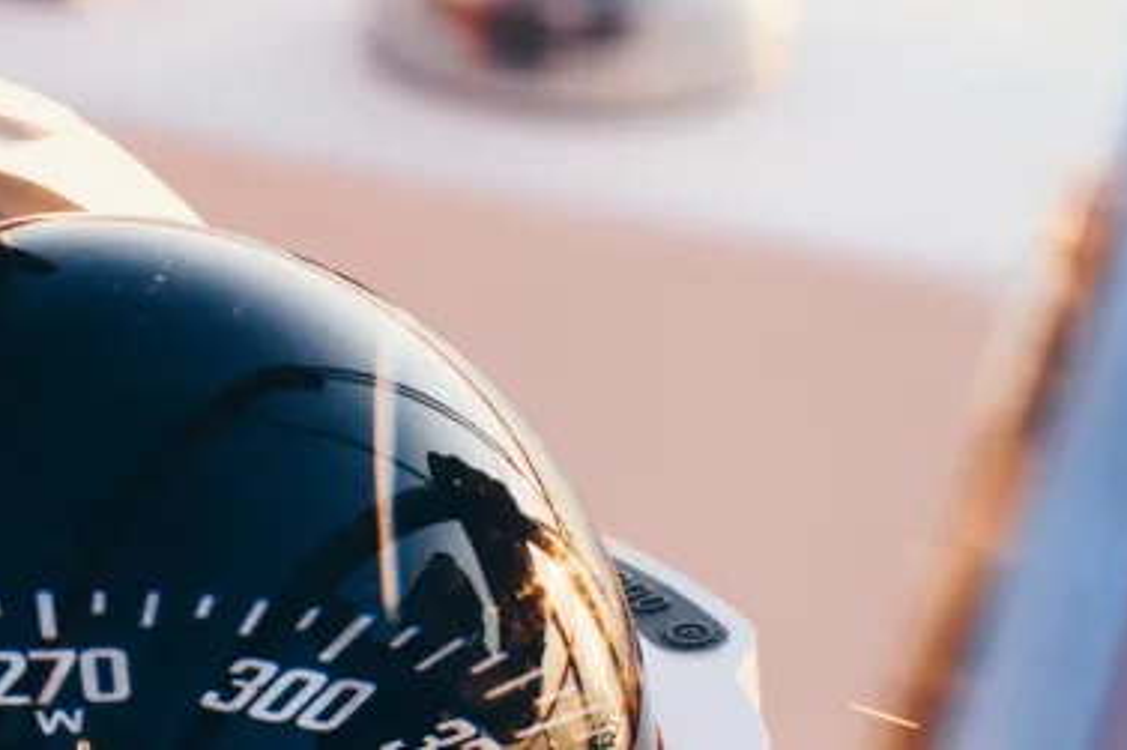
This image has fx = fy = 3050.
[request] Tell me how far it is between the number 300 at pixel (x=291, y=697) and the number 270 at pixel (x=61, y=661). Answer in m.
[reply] The direct distance between the number 300 at pixel (x=291, y=697) and the number 270 at pixel (x=61, y=661) works out to 0.027 metres.
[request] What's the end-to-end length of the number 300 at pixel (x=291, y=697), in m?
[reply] Lengthwise, the number 300 at pixel (x=291, y=697) comes in at around 0.018 metres.
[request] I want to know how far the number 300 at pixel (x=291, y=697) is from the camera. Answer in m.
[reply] The number 300 at pixel (x=291, y=697) lies at roughly 0.349 metres from the camera.
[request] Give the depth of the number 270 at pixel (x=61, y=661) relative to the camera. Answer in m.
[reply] Looking through the camera, the number 270 at pixel (x=61, y=661) is about 0.343 metres away.
